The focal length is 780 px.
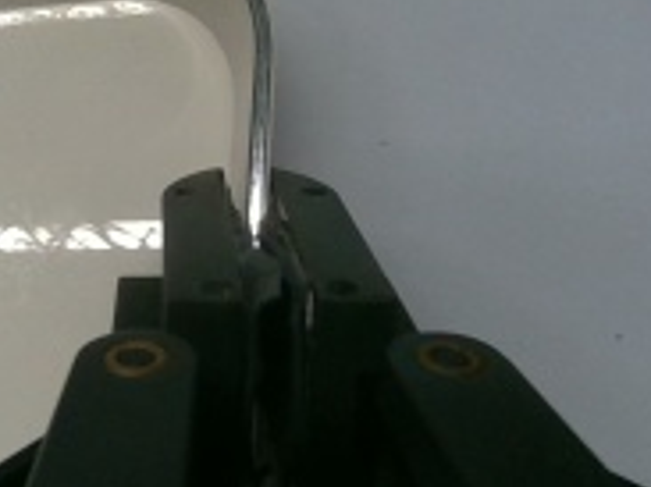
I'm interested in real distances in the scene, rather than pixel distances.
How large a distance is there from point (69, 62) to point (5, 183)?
0.02 meters

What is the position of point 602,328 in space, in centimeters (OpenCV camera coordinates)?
(3.9, 1.2, 12.1)

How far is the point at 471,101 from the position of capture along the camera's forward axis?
0.13 metres

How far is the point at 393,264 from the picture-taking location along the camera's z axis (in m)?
0.12

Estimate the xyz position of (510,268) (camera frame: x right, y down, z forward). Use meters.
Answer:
(0.027, 0.003, 0.123)

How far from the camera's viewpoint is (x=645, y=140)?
12.6 cm

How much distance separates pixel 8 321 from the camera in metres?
0.11

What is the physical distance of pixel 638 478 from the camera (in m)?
0.12

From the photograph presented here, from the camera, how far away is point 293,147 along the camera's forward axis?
0.13 meters

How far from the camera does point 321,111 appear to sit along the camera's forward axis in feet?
0.43

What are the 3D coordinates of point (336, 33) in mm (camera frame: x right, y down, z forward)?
(2, -36, 134)

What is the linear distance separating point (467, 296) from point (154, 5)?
0.225 feet

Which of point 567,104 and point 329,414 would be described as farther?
point 567,104

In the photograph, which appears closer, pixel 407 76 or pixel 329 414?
pixel 329 414

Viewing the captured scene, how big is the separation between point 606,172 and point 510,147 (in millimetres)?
14

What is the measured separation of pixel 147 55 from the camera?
0.12m

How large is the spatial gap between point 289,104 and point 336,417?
0.219 feet

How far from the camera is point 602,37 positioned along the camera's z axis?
0.13 metres

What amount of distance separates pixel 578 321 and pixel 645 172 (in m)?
0.03

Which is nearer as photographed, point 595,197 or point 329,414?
point 329,414

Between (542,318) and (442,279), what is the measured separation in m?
0.01
